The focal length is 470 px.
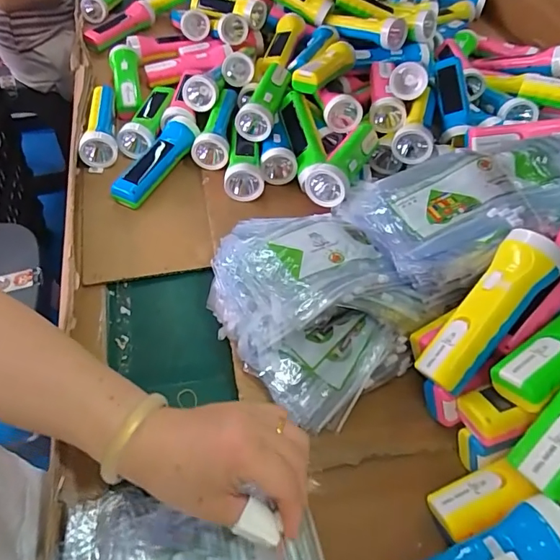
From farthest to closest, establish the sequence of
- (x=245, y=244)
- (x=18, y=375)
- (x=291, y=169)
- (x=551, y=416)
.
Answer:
(x=291, y=169) → (x=245, y=244) → (x=551, y=416) → (x=18, y=375)

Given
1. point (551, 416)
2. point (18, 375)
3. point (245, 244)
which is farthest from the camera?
point (245, 244)

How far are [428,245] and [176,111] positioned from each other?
43.2cm

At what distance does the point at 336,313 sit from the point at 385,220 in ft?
0.415

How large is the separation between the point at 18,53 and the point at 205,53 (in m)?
0.638

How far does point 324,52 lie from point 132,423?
2.172ft

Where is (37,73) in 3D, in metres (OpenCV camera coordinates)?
(-0.646, -0.549, 1.147)

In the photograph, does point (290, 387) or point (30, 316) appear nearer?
point (30, 316)

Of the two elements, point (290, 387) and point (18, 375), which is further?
point (290, 387)

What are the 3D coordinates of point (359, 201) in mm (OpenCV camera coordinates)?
(94, -96, 565)

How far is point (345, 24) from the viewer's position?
82.8cm

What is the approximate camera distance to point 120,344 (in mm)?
517

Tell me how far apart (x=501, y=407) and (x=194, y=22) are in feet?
2.658

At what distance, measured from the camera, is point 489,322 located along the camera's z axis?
0.434m

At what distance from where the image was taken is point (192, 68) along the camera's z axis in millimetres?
801

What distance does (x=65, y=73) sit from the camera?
1166 mm

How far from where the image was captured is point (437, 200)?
53.1cm

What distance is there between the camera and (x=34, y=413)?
0.344m

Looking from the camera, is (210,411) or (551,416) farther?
(551,416)

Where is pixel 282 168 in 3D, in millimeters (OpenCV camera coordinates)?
(2, -160, 653)

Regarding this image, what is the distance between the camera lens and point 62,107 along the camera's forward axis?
123.7 centimetres

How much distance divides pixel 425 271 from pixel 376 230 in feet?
0.235

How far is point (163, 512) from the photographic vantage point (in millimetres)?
391
